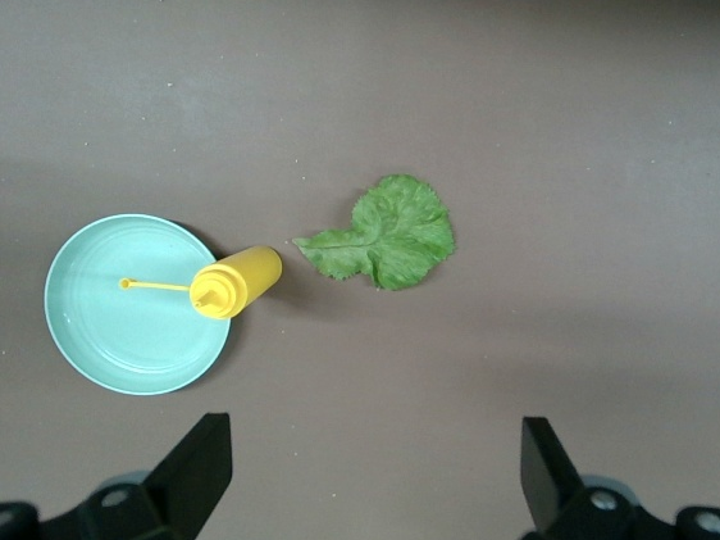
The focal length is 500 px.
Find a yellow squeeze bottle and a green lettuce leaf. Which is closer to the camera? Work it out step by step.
Yellow squeeze bottle: pixel (228, 284), depth ≈ 42.0 cm
Green lettuce leaf: pixel (397, 237), depth ≈ 54.3 cm
Comparison: 42.0 < 54.3
Answer: yellow squeeze bottle
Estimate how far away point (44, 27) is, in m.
0.52
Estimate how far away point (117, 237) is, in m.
0.54
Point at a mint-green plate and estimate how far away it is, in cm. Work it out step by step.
Position in the image: (137, 340)
Endpoints: (112, 216), (155, 393)
Span in pixels = √((155 - 112)² + (393 - 216)²) = 182 px
Physical span ≈ 20.1 cm
Distance from the camera = focal length · physical span / span in pixels = 500 · 20.1 / 182 = 55.2 cm
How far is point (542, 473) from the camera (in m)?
0.12
